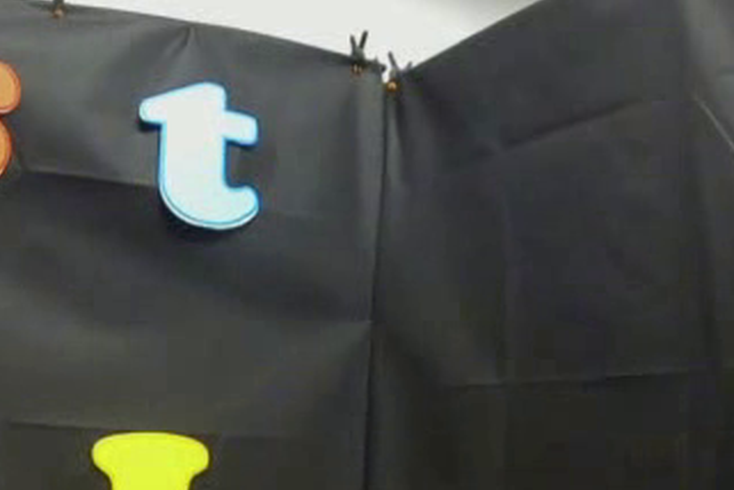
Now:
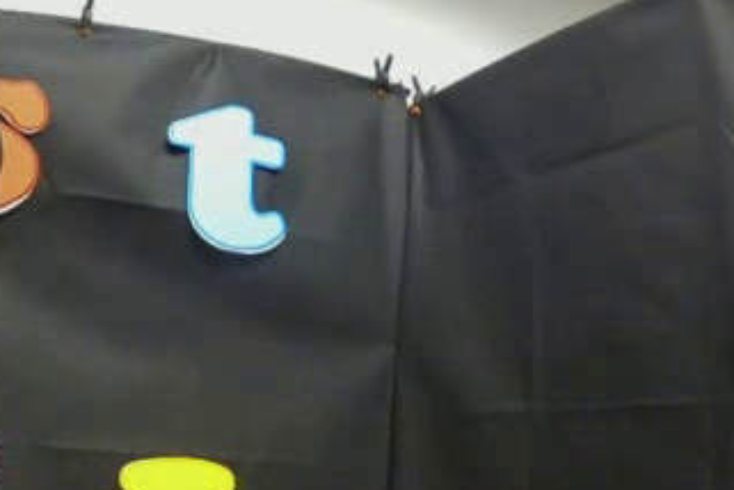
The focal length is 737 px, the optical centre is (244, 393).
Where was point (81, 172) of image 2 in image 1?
[50, 151]
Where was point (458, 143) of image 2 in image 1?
[433, 117]
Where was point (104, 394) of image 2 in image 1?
[74, 370]
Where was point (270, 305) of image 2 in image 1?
[244, 280]
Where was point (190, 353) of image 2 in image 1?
[163, 330]
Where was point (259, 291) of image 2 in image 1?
[233, 267]
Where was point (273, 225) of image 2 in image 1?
[245, 200]
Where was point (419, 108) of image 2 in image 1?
[395, 84]
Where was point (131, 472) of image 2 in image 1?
[104, 448]
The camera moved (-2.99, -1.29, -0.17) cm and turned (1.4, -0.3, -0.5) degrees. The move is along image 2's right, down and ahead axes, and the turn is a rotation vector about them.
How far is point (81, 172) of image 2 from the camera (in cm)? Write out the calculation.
In image 1: (50, 151)
Lens distortion: too large to triangulate
Depth ≈ 90.6 cm
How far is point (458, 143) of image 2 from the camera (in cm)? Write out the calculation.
In image 1: (433, 117)
Lens distortion: too large to triangulate
Depth ≈ 101.4 cm
